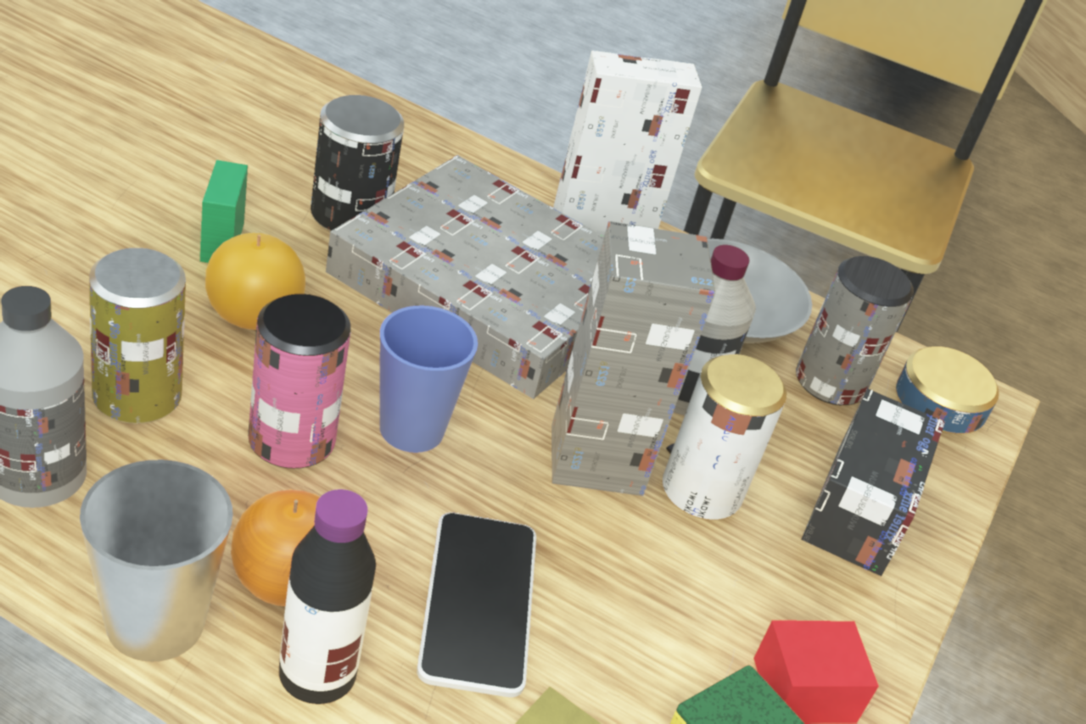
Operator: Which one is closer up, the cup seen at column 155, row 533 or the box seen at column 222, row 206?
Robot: cup
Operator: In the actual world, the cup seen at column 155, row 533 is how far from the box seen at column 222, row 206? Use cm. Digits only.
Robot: 35.0
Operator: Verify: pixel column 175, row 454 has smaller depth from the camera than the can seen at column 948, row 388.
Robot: Yes.
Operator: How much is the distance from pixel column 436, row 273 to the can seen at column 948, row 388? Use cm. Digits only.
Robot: 45.8
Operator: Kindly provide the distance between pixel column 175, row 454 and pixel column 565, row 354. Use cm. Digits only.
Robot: 32.8
